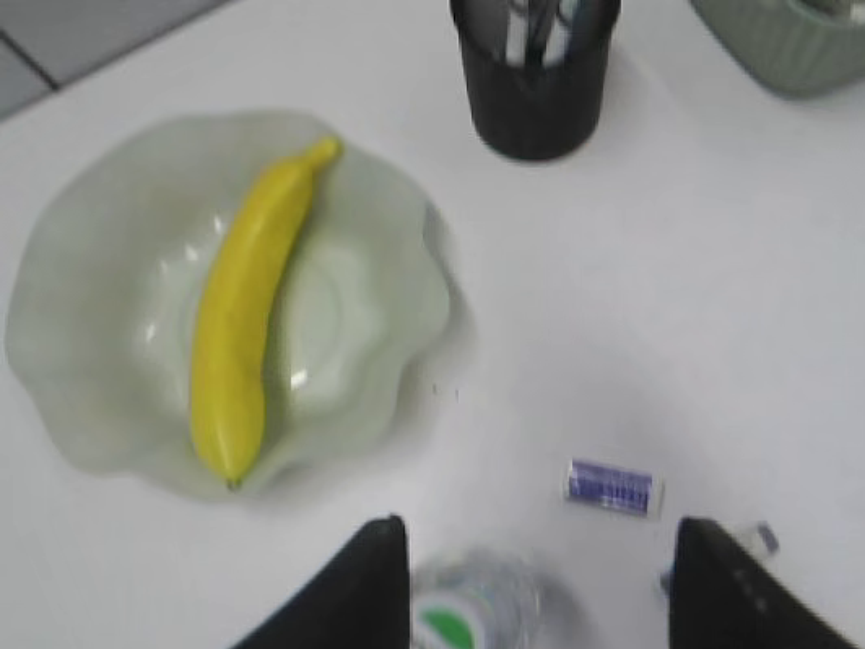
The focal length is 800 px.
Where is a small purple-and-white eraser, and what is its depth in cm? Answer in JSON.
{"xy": [617, 485], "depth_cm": 42.5}
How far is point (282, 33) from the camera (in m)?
0.498
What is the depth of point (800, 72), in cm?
43.5
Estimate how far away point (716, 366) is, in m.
0.443
